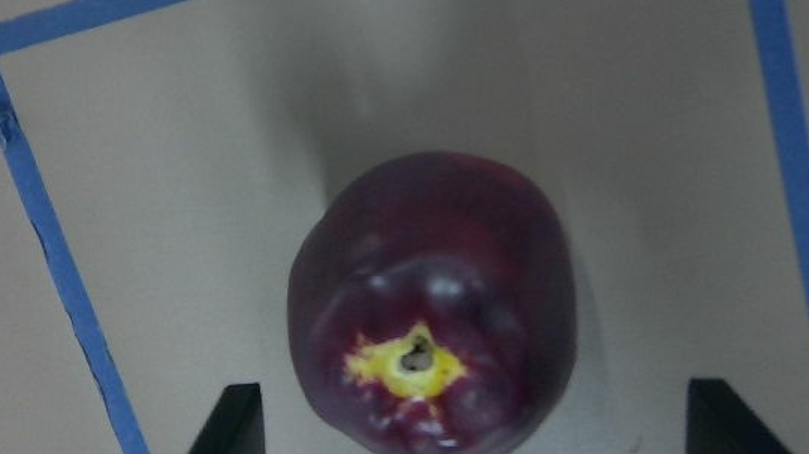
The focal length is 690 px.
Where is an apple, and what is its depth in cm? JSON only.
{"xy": [437, 318], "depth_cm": 15.9}
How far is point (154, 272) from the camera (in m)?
0.234
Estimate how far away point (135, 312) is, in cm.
23.8
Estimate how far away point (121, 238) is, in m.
0.232
